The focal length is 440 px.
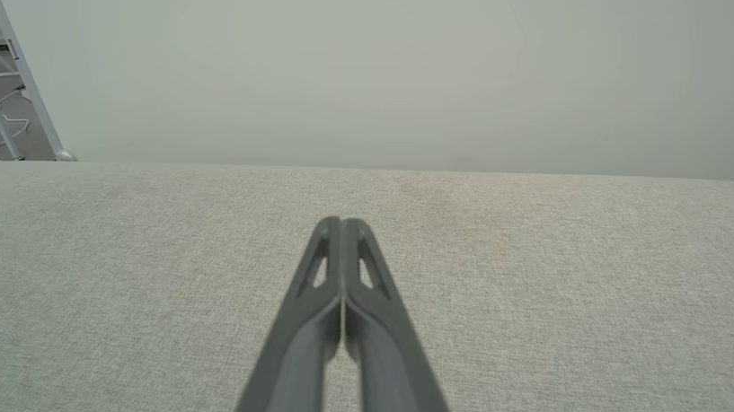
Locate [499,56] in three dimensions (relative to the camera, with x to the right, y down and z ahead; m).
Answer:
(0.157, -0.178, 0.533)

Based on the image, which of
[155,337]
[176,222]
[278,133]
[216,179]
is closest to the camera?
[155,337]

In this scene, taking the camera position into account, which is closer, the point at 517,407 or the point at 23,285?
the point at 517,407

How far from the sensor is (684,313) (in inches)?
10.71

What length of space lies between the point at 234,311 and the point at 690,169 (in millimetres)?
576

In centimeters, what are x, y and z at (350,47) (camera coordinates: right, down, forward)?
(-2.1, -20.3, 55.7)

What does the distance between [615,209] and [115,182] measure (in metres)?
0.45

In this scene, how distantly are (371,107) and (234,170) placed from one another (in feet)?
0.78

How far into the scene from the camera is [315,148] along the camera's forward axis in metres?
0.65

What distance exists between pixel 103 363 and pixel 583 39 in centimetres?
54.9

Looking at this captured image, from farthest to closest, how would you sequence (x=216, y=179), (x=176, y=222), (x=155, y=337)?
1. (x=216, y=179)
2. (x=176, y=222)
3. (x=155, y=337)

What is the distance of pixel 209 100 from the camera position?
0.64 metres

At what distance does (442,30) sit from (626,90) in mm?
224

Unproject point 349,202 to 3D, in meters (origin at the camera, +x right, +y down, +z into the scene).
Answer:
(-0.015, -0.003, 0.375)

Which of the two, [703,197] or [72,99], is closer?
[703,197]

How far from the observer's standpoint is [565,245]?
1.063 ft

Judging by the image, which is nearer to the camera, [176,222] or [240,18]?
[176,222]

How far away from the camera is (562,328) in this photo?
0.26 meters

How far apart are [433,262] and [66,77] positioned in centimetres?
68.5

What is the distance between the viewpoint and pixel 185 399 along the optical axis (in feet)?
0.72

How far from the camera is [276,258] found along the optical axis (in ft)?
1.01

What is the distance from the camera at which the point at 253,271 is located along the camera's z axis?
0.30 meters

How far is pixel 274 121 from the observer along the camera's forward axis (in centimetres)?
63.9
